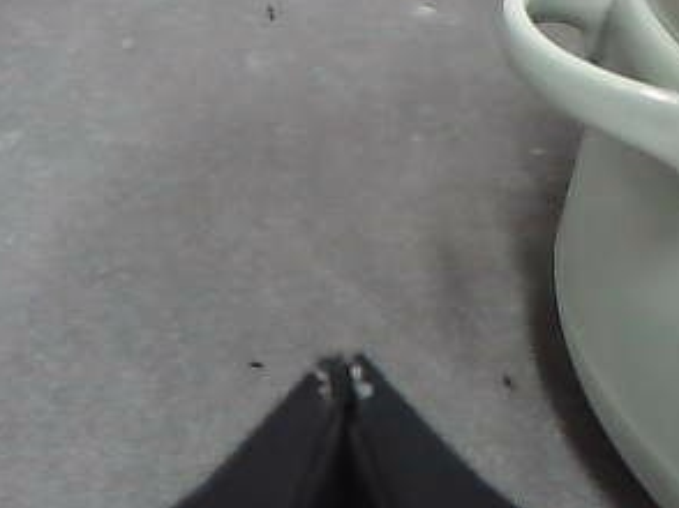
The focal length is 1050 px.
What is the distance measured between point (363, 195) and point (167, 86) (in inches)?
4.37

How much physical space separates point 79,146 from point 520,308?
0.583 feet

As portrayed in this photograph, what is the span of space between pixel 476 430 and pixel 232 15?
0.278 m

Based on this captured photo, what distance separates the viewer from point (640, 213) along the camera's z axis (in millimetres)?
237

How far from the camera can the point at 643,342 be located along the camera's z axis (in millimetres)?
243

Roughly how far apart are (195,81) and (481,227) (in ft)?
0.487

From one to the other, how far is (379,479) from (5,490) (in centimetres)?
19.3

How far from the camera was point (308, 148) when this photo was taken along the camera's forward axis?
1.326 ft

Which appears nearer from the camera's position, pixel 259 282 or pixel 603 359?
pixel 603 359

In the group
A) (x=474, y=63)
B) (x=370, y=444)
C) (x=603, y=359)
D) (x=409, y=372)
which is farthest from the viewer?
(x=474, y=63)

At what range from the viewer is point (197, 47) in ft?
1.538

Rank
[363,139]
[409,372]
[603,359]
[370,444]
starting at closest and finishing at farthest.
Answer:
1. [370,444]
2. [603,359]
3. [409,372]
4. [363,139]

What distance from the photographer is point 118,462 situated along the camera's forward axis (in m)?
0.276

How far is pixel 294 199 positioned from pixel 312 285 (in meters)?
0.049

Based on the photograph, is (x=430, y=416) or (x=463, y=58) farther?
(x=463, y=58)

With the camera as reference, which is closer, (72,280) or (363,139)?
(72,280)

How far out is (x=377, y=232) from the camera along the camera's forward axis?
363 mm

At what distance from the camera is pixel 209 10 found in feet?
1.639

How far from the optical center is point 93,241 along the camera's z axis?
349 mm

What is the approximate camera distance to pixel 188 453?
27.9 centimetres

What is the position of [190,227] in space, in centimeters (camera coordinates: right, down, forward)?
(-5.1, -0.9, 35.8)

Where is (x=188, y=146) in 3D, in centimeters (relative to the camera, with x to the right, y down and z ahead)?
(-5.8, -4.1, 40.1)

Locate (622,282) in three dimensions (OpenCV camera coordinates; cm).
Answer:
(6.7, 0.7, 24.9)
